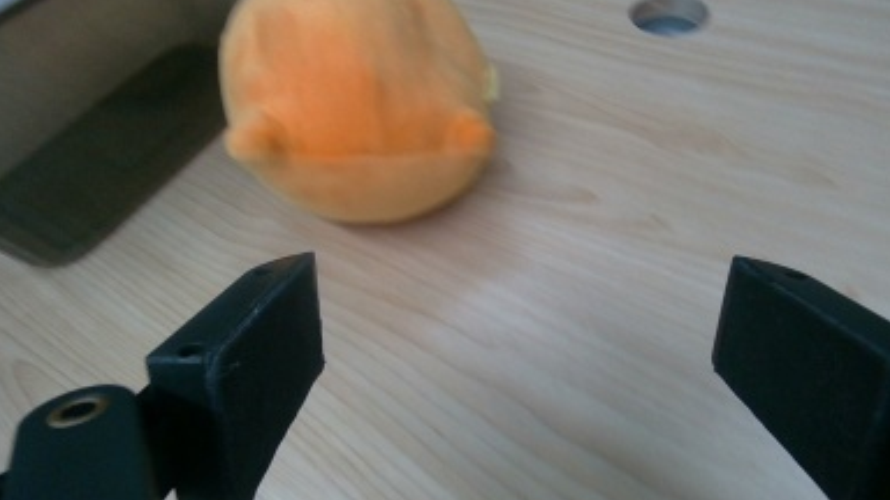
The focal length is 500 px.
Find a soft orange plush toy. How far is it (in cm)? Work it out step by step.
Pixel: (358, 72)
Edges: (225, 101), (487, 101)
Apparent size = 487 − 225 = 262 px
True size ≈ 11.2 cm
Depth = focal length × true size ÷ apparent size = 500 × 11.2 ÷ 262 = 21.4 cm
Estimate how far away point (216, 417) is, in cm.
6.7
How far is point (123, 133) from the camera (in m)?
0.347
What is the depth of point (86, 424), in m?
0.060
